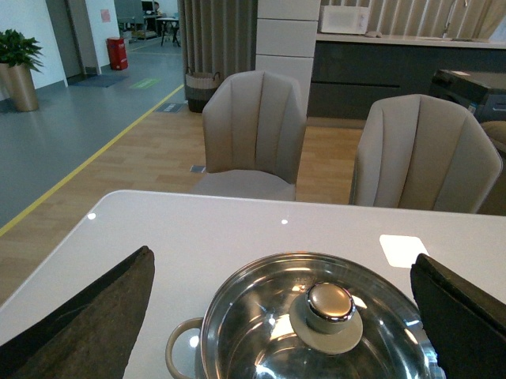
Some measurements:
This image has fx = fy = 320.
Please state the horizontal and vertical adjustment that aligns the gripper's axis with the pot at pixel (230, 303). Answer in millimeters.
To line the gripper up with the pot at pixel (230, 303) in its own frame, it should move 34 millimeters left and 221 millimeters down.
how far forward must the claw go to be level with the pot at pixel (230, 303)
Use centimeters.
Looks like 17 centimeters.
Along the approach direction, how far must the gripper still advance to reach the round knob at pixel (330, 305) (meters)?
0.12 meters along the approach axis.
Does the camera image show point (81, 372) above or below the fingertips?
In the camera image, point (81, 372) is below the fingertips.
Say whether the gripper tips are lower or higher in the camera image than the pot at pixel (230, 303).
The gripper tips are higher in the camera image.
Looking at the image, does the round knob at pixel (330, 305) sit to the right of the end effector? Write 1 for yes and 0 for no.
1
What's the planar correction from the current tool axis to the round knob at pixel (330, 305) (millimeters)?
It's 63 millimeters right and 165 millimeters down in the gripper's frame.
